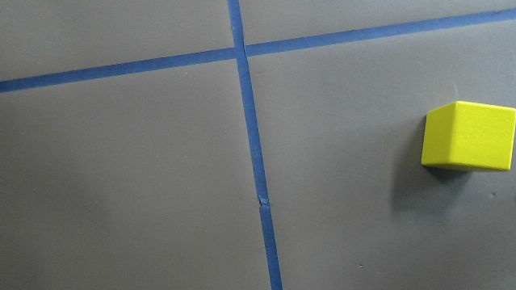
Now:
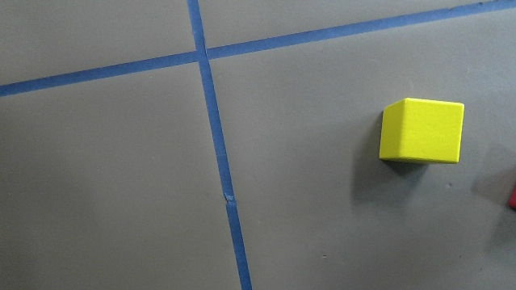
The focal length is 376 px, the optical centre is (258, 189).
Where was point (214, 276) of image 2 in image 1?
[245, 283]
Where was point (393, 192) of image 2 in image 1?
[434, 200]
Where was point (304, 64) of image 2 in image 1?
[346, 64]
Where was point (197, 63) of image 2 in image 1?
[235, 60]
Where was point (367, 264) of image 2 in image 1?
[405, 275]
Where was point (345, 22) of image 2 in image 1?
[389, 22]
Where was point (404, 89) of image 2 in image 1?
[448, 93]
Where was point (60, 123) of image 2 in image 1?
[90, 117]
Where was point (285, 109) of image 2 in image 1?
[324, 110]
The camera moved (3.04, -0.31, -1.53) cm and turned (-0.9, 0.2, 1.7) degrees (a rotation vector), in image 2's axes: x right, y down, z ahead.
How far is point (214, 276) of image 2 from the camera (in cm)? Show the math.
Same point in image 1: (245, 283)
Lens distortion: small
Corrected for the turn = (245, 283) rotated by (0.9, -0.2, -1.7) degrees = (246, 277)
Parallax in x = 246 - 214 = 32 px
Pixels from centre = 246 - 258 = -12 px
Depth = (focal length · move right - pixels from centre · move ahead) / parallax = (376 · 3.04 - (-12) · (-1.53)) / 32 = (1143.04 - 18.36) / 32 = 1124.68 / 32 = 35.1 cm
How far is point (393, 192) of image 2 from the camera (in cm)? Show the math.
Same point in image 1: (434, 200)
Lens distortion: small
Corrected for the turn = (434, 200) rotated by (0.9, -0.2, -1.7) degrees = (433, 189)
Parallax in x = 433 - 393 = 40 px
Pixels from centre = 433 - 258 = 175 px
Depth = (focal length · move right - pixels from centre · move ahead) / parallax = (376 · 3.04 - 175 · (-1.53)) / 40 = (1143.04 - (-267.75)) / 40 = 1410.79 / 40 = 35.3 cm
